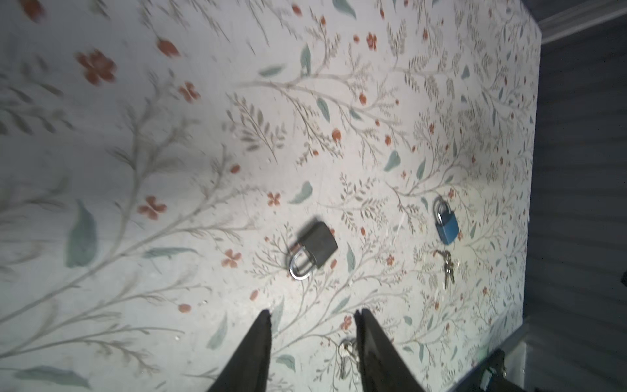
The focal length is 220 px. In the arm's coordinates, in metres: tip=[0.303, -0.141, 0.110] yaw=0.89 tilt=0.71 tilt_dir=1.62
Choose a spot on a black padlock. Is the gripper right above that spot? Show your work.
Black padlock: at (317, 247)
Spot straight below the gripper: (246, 262)
Gap right in the picture ≈ 0.061 m
Gap up in the picture ≈ 0.006 m
Picture right, in the arm's axes = (cos(yaw), sin(yaw)) = (cos(0.89), sin(0.89)) = (0.629, 0.777)
Picture up, in the arm's axes = (-sin(yaw), cos(yaw)) = (-0.777, 0.629)
Move = gap right × picture right + gap up × picture up = 0.061 × (0.629, 0.777) + 0.006 × (-0.777, 0.629) = (0.034, 0.051) m
Goal = tip + move = (0.303, -0.141) + (0.034, 0.051) = (0.337, -0.090) m
Distance to move = √(0.034² + 0.051²) = 0.061 m
Lined up (within 0.02 m)? 0.061 ≥ 0.02, so no
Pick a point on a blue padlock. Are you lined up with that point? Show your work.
Blue padlock: at (447, 226)
Spot straight below the gripper: (246, 262)
Gap right in the picture ≈ 0.286 m
Gap up in the picture ≈ 0.006 m
Picture right, in the arm's axes = (cos(yaw), sin(yaw)) = (cos(0.89), sin(0.89)) = (0.629, 0.777)
Picture up, in the arm's axes = (-sin(yaw), cos(yaw)) = (-0.777, 0.629)
Move = gap right × picture right + gap up × picture up = 0.286 × (0.629, 0.777) + 0.006 × (-0.777, 0.629) = (0.175, 0.226) m
Goal = tip + move = (0.303, -0.141) + (0.175, 0.226) = (0.478, 0.085) m
Distance to move = √(0.175² + 0.226²) = 0.286 m
Lined up (within 0.02 m)? 0.286 ≥ 0.02, so no
